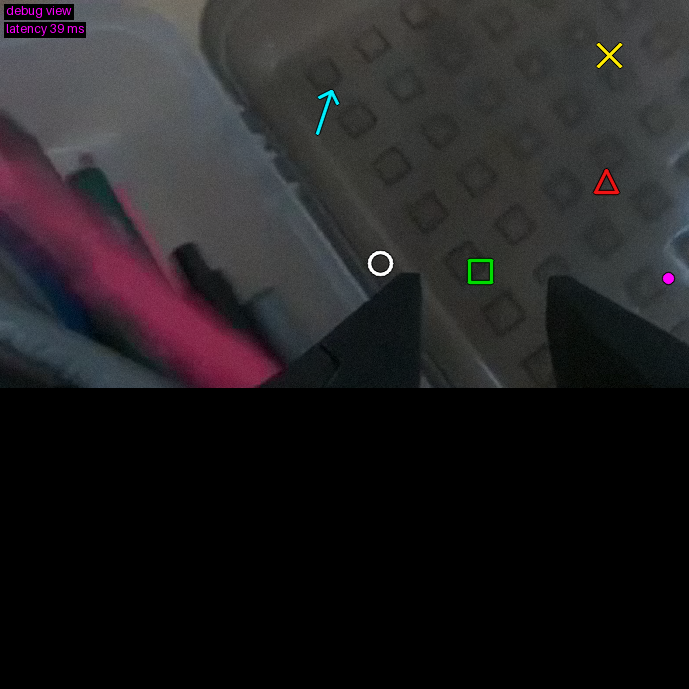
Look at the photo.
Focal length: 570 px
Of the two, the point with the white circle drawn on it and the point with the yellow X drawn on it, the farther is the point with the yellow X drawn on it.
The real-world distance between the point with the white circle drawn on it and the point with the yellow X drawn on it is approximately 113 mm.
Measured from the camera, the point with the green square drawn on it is 152 mm away.
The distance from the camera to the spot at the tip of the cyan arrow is 172 mm.
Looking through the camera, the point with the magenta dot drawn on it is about 156 mm away.
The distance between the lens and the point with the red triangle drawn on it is 168 mm.
